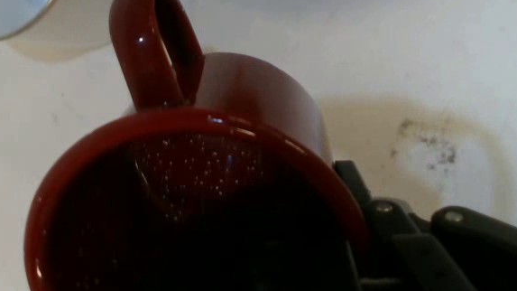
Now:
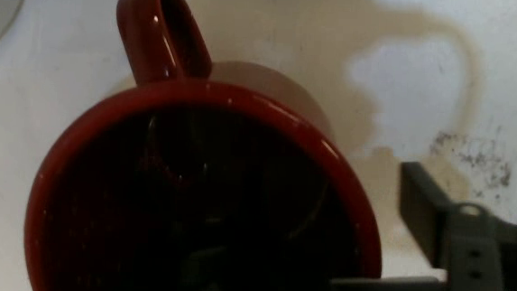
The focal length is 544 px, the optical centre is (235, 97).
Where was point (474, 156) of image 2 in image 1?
[429, 139]
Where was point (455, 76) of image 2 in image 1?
[417, 81]
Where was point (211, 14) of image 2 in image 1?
[259, 31]
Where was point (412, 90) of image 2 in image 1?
[388, 89]
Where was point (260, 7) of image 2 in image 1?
[290, 28]
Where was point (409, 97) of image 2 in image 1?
[385, 93]
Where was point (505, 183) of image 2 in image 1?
[451, 161]
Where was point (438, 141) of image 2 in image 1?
[403, 126]
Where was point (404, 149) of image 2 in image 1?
[380, 130]
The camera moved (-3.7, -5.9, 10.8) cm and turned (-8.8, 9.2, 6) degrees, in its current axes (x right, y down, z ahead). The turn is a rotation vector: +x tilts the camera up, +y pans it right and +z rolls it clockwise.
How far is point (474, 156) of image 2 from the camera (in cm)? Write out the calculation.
In image 1: (429, 139)
Lens distortion: small
Without the rotation = (429, 139) rotated by (8.8, -9.2, -6) degrees = (334, 40)
Disparity in x = 334 − 474 = -140 px
Pixels from centre = 334 − 235 = 99 px
Depth = (focal length × move right − pixels from centre × move ahead) / disparity = (544 × (-3.7) − 99 × 10.8) / (-140) = (-2012.8 − 1069.2) / (-140) = -3082 / (-140) = 22.0 cm
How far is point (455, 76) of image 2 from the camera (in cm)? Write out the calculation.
In image 1: (417, 81)
Lens distortion: small
Without the rotation = (417, 81) rotated by (8.8, -9.2, -6) degrees = (320, -16)
Disparity in x = 320 − 455 = -135 px
Pixels from centre = 320 − 235 = 85 px
Depth = (focal length × move right − pixels from centre × move ahead) / disparity = (544 × (-3.7) − 85 × 10.8) / (-135) = (-2012.8 − 918) / (-135) = -2930.8 / (-135) = 21.7 cm
